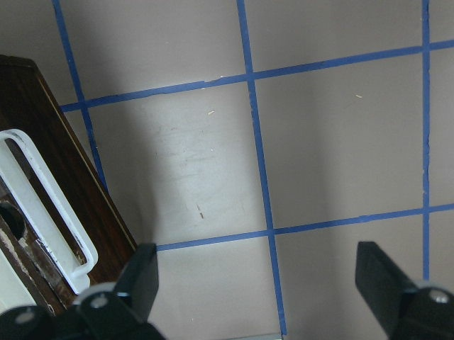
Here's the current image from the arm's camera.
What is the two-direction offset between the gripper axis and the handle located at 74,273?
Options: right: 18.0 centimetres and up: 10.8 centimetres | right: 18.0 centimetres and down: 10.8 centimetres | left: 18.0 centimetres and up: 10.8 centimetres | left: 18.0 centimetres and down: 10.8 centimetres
left: 18.0 centimetres and down: 10.8 centimetres
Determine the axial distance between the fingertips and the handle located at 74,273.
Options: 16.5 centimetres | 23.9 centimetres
16.5 centimetres
